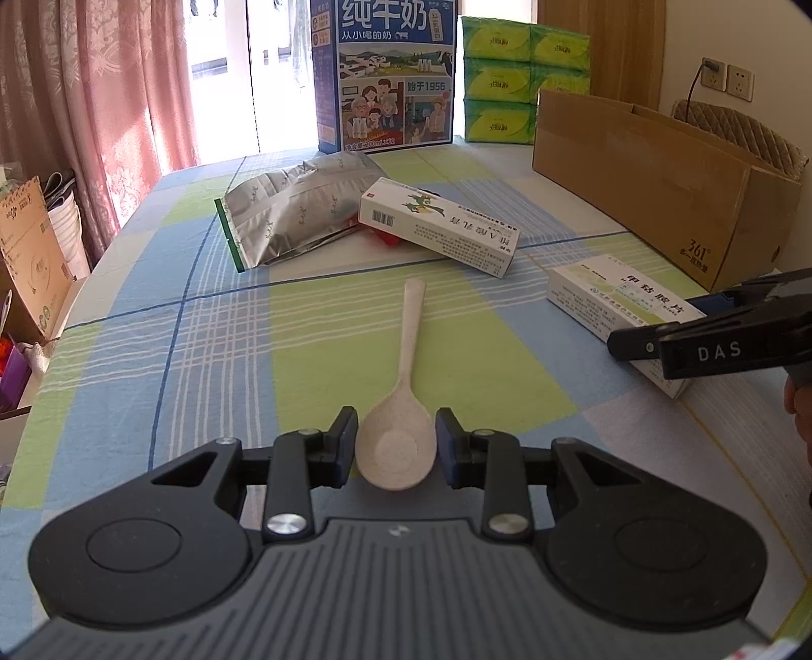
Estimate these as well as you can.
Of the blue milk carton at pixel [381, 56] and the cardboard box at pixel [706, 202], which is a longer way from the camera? blue milk carton
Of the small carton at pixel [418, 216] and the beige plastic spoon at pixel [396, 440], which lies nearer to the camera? beige plastic spoon
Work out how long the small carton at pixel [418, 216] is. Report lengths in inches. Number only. 4.9
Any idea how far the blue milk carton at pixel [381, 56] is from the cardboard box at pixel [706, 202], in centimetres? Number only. 47.7
